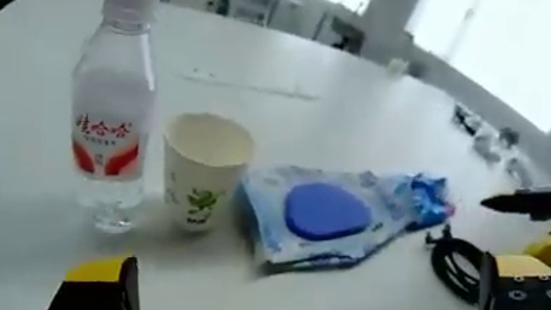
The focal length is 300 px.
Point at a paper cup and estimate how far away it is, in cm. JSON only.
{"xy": [208, 148], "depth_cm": 24.5}
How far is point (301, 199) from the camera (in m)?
0.309
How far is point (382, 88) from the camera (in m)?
1.007
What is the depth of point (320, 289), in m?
0.230
